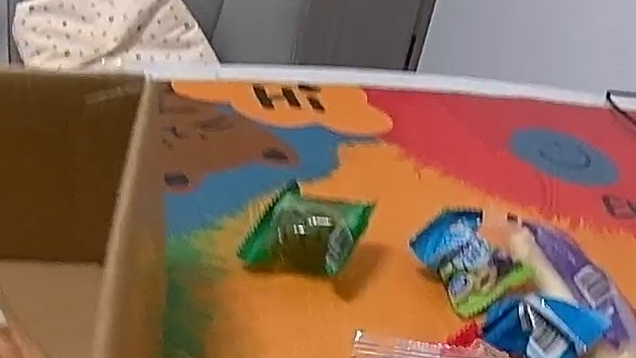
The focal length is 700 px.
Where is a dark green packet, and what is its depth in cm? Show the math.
Position in the image: (299, 232)
Edge pixels: (294, 271), (314, 197)
Size in pixels = √((314 - 294)² + (271 - 197)²) = 77 px
Actual size ≈ 3.8 cm
Distance from the camera = focal length × actual size / size in pixels = 700 × 3.8 / 77 = 34.5 cm
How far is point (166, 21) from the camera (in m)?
0.923
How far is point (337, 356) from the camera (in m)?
0.308
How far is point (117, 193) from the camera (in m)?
0.282
